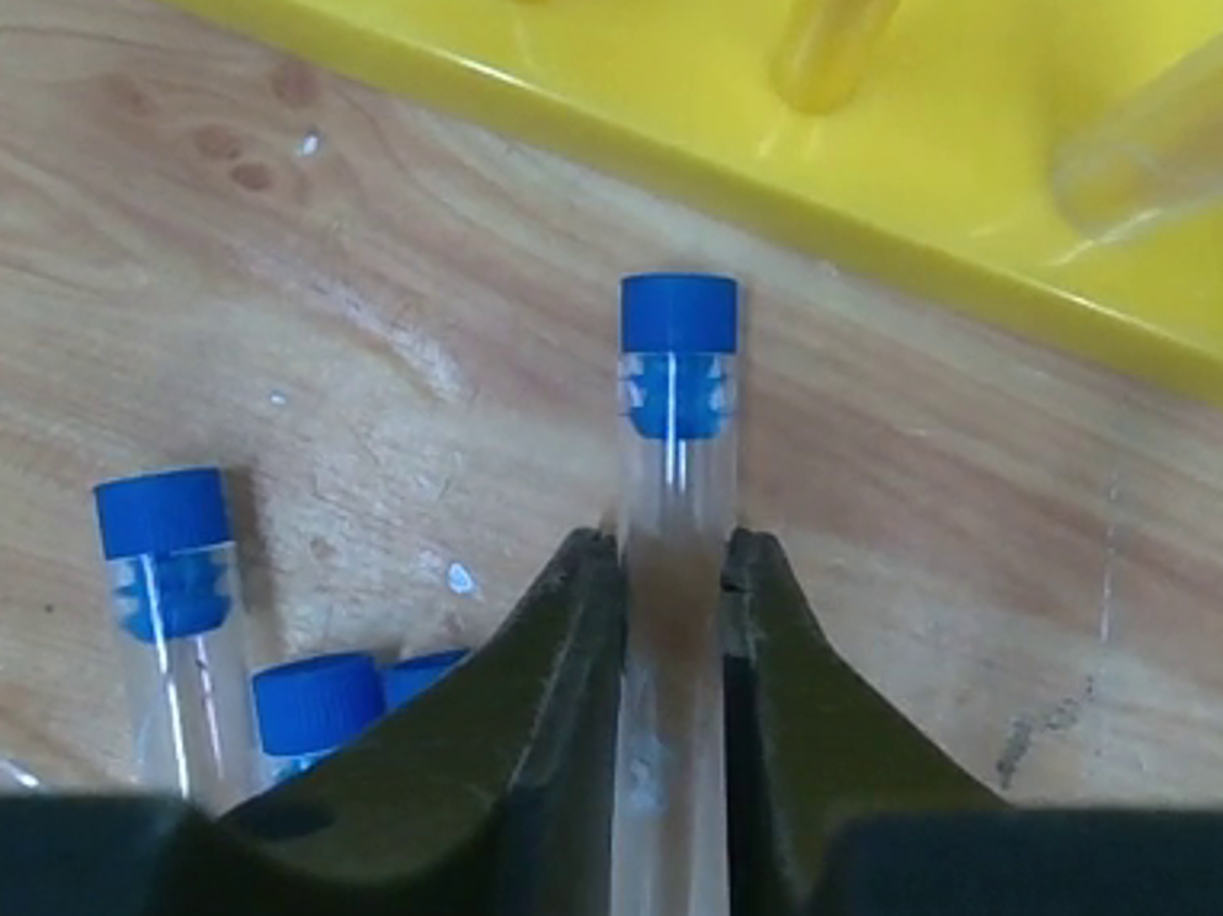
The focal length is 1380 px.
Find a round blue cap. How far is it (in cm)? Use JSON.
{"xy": [673, 302], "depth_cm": 14.6}
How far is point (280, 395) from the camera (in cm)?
15.3
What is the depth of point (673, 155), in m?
0.145
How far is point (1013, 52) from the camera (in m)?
0.143
